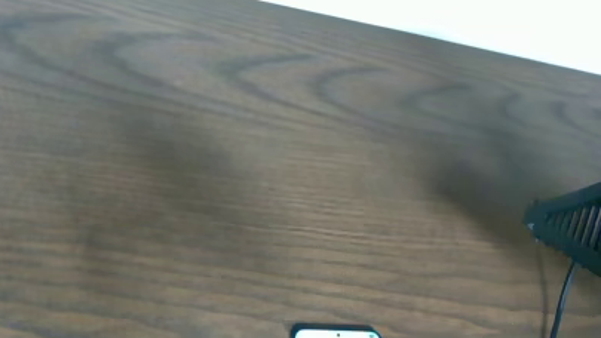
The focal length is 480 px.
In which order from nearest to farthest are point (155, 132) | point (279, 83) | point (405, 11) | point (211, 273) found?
1. point (211, 273)
2. point (155, 132)
3. point (279, 83)
4. point (405, 11)

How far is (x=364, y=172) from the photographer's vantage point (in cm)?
46.8

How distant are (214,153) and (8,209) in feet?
0.54

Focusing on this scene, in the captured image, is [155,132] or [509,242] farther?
[509,242]

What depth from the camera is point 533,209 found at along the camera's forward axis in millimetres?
313

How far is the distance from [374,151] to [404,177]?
3.9 centimetres

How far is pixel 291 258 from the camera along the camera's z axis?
1.296 ft

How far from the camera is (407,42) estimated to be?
1.935 ft

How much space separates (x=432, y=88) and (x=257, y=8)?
0.707ft

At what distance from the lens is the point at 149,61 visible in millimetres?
437

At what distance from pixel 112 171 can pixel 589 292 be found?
1.588 ft

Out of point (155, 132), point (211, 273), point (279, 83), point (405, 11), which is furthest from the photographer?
point (405, 11)

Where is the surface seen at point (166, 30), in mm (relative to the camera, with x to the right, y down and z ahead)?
(-128, -131, 463)

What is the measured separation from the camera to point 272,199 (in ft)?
1.36

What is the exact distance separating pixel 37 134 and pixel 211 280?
0.580ft

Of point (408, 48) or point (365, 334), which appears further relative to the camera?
point (408, 48)

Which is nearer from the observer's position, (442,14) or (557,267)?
(557,267)

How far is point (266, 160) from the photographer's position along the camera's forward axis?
17.03 inches

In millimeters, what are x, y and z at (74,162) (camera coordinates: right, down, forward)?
(-175, -5, 365)

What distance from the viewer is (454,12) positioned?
1.913 feet

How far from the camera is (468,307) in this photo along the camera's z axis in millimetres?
438

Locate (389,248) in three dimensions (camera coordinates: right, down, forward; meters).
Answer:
(0.080, 0.072, 0.436)

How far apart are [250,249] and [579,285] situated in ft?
1.16
